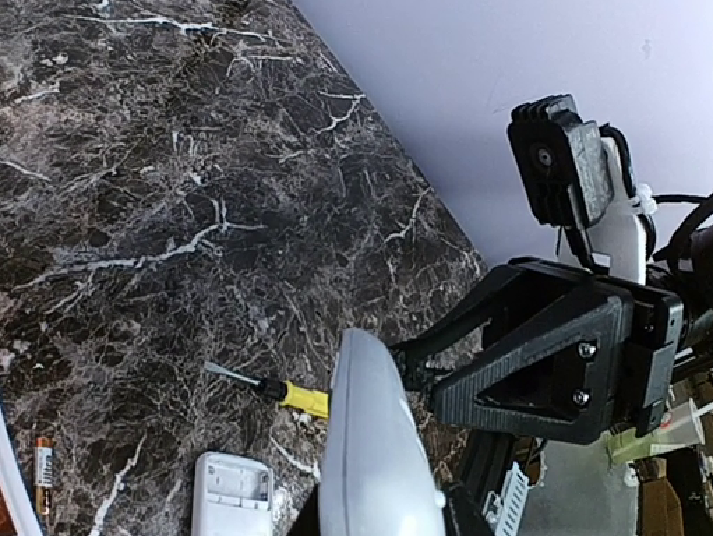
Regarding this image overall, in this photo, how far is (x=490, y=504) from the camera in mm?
467

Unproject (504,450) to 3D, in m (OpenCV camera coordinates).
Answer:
(0.177, 0.223, 0.536)

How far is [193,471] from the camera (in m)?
0.279

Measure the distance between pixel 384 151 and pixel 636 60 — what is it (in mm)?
401

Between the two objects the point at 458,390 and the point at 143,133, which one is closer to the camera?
the point at 458,390

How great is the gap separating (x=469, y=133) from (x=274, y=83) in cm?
33.8

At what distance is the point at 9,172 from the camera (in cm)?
26.4

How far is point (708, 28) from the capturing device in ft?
1.617

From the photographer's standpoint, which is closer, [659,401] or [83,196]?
[659,401]

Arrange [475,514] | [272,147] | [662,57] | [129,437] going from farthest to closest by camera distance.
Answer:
[662,57] > [272,147] > [129,437] > [475,514]

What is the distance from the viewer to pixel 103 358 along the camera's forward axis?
271mm

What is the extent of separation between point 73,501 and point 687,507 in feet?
12.207

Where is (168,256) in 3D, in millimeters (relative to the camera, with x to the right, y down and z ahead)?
(-141, -8, 340)

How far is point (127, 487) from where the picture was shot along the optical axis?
9.58 inches

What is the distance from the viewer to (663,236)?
0.639m

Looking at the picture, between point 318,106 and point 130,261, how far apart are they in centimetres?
35.8

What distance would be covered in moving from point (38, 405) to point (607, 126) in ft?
1.061

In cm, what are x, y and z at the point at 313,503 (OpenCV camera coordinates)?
(-0.8, 4.4, 8.2)

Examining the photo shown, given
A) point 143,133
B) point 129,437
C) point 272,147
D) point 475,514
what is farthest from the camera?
point 272,147

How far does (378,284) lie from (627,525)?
2.298 ft

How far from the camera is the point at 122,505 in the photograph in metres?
0.235

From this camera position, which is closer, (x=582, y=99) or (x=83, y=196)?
(x=83, y=196)

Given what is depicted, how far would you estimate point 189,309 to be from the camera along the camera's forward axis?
13.14 inches
